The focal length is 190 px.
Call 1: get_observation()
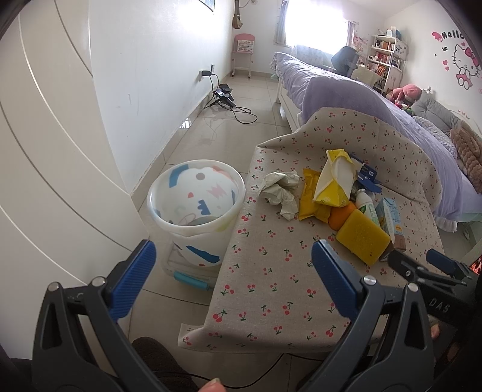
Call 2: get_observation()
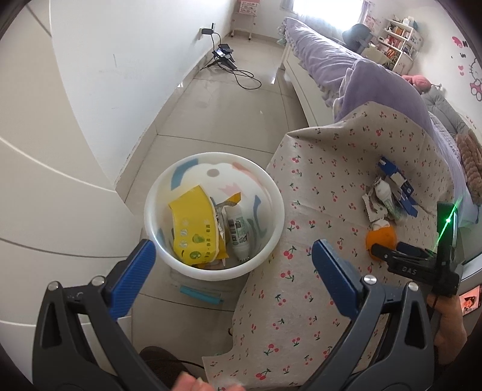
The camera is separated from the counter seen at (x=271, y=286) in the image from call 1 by 216 millimeters.
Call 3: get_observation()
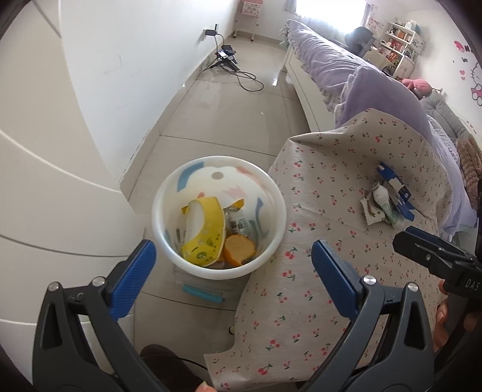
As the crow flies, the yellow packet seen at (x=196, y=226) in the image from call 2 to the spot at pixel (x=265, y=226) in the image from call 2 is 109 millimeters.
